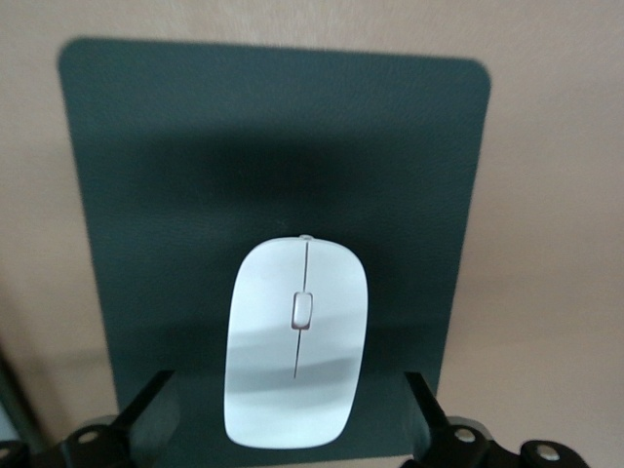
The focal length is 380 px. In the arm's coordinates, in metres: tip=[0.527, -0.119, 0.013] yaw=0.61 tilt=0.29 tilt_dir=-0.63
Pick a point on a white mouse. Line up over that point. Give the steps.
White mouse: at (297, 341)
Going straight down, the gripper lands at: (290, 360)
Gap right in the picture ~ 0.004 m
Gap up in the picture ~ 0.009 m
Picture right, in the arm's axes = (cos(yaw), sin(yaw)) = (cos(0.61), sin(0.61)) = (0.820, 0.573)
Picture up, in the arm's axes = (-sin(yaw), cos(yaw)) = (-0.573, 0.820)
Move = gap right * picture right + gap up * picture up = 0.004 * (0.820, 0.573) + 0.009 * (-0.573, 0.820) = (-0.002, 0.010) m
New position = tip + move = (0.527, -0.119) + (-0.002, 0.010) = (0.525, -0.109) m
Distance to move = sqrt((-0.002)**2 + 0.010**2) = 0.010 m
Lined up already (within 0.02 m)? 0.010 < 0.02, so yes
